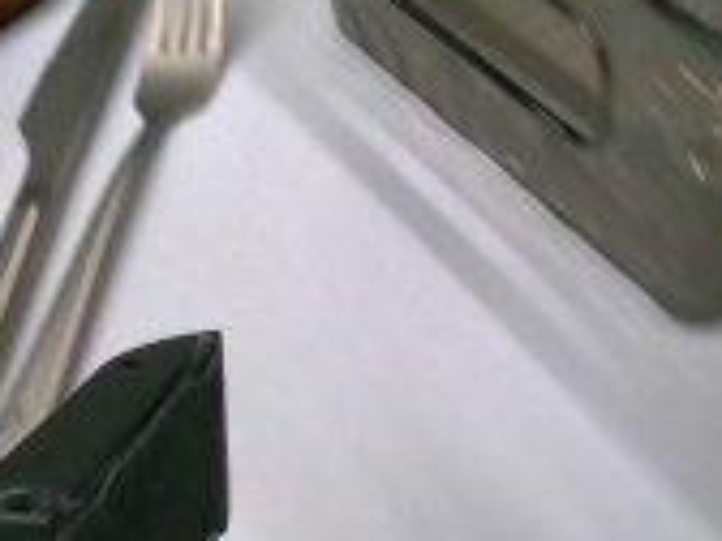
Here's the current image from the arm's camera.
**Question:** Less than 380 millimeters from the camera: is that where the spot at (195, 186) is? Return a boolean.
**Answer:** true

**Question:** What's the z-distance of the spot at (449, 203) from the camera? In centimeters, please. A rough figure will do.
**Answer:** 23

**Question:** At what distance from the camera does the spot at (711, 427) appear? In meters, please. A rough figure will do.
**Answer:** 0.18

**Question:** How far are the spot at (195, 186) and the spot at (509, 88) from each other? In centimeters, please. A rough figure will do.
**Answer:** 9

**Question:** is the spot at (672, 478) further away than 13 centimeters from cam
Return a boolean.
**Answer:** true

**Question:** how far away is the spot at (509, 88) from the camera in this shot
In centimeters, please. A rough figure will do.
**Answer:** 21

